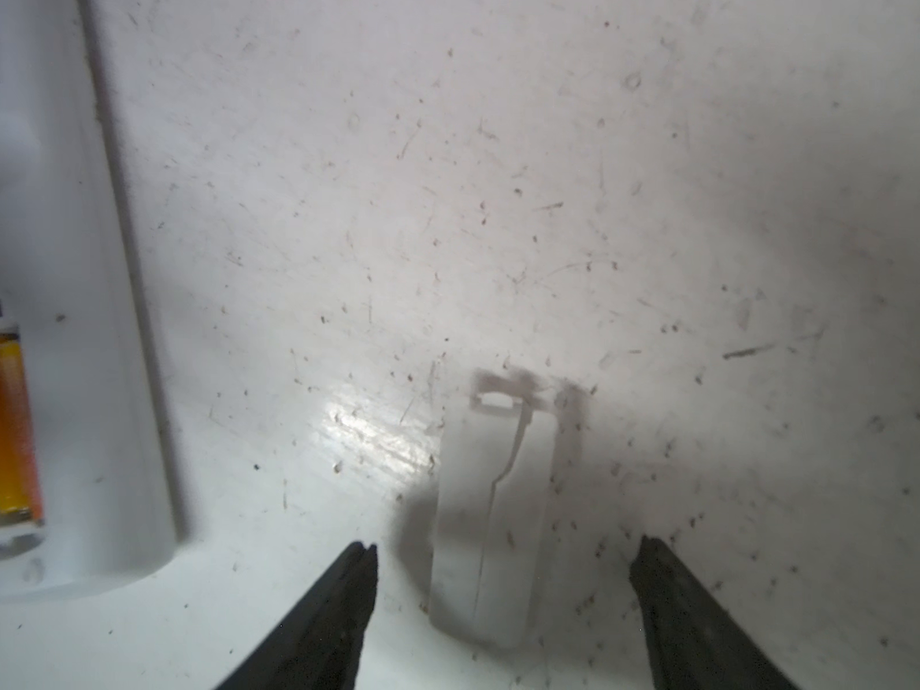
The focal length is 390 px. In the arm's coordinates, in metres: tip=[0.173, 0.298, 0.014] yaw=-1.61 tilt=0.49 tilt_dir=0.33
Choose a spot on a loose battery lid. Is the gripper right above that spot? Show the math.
Loose battery lid: pixel (493, 507)
Where the gripper would land: (506, 543)
Offset right in the image ≈ -0.003 m
Offset up in the image ≈ 0.009 m
Image right, in the arm's axes = (cos(yaw), sin(yaw)) = (cos(-1.61), sin(-1.61)) = (-0.039, -0.999)
Image up, in the arm's axes = (-sin(yaw), cos(yaw)) = (0.999, -0.039)
Move = offset right · image right + offset up · image up = -0.003 · (-0.039, -0.999) + 0.009 · (0.999, -0.039) = (0.009, 0.003) m
New position = tip + move = (0.173, 0.298) + (0.009, 0.003) = (0.182, 0.301) m
Distance to move = √(0.009² + 0.003²) = 0.009 m
Lined up (within 0.02 m)? 0.009 < 0.02, so yes
